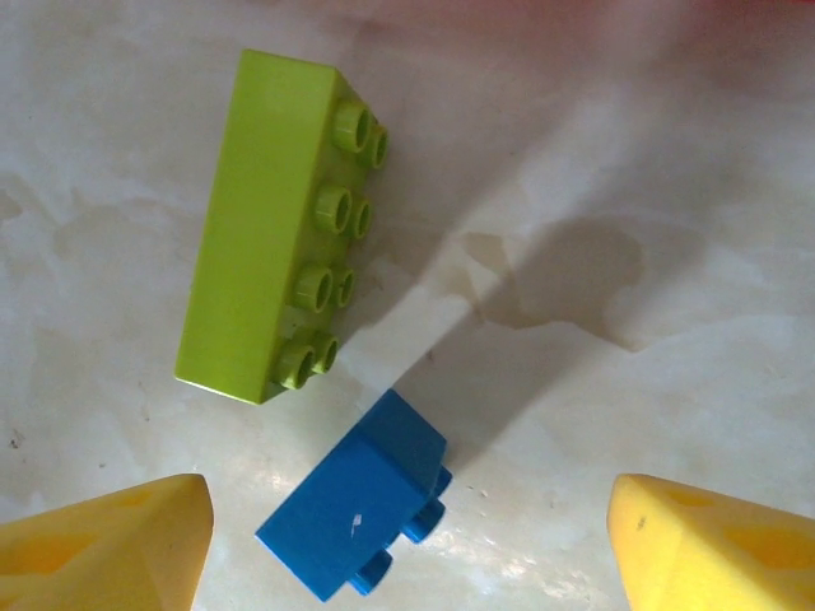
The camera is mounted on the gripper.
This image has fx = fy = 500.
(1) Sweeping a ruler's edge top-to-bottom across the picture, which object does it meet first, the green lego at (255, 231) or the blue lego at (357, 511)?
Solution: the green lego
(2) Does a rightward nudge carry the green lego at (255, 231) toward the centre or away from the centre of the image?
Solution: toward the centre
